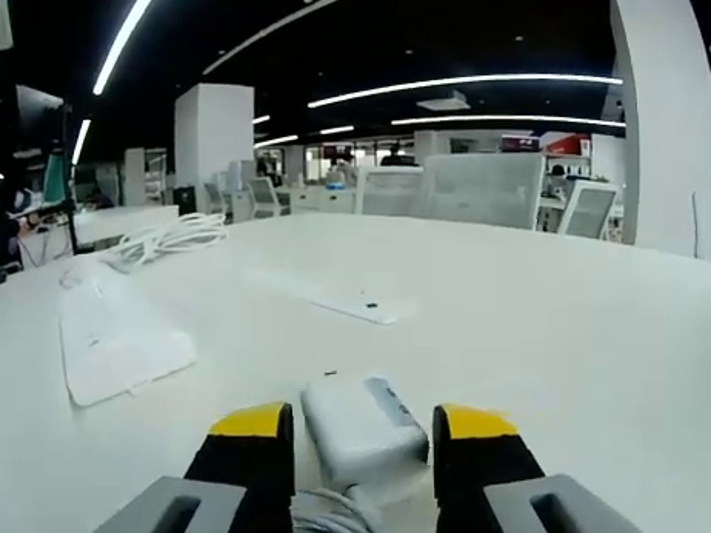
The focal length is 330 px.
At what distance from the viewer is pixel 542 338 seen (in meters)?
0.22

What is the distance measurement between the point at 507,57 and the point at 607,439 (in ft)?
14.01

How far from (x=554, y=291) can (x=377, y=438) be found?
1.035 ft

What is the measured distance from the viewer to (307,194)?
2998 mm

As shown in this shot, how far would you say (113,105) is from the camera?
3.79 meters

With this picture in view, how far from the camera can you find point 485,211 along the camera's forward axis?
0.90 m

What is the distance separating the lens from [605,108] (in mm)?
3247

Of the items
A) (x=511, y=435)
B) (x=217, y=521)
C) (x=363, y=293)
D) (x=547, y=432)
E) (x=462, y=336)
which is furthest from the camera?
(x=363, y=293)

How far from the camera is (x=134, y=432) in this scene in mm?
126

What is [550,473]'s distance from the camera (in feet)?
0.34

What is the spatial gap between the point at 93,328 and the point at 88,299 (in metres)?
0.09

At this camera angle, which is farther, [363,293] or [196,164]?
[196,164]

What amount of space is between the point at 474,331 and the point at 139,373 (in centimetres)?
24.2

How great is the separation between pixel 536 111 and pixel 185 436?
5.20 meters

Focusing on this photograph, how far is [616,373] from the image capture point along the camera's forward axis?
161mm

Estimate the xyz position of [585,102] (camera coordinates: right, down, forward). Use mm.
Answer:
(3325, -2397, 3396)

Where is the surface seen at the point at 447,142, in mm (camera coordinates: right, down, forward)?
(1338, -1828, 4408)

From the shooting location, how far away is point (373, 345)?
229 mm

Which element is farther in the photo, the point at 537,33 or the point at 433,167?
the point at 537,33

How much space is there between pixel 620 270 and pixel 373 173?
4.756 ft

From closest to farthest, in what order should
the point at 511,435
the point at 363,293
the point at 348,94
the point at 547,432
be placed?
1. the point at 511,435
2. the point at 547,432
3. the point at 363,293
4. the point at 348,94

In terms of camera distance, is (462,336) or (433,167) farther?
(433,167)

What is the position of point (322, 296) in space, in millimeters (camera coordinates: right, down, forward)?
(-33, 30, 325)
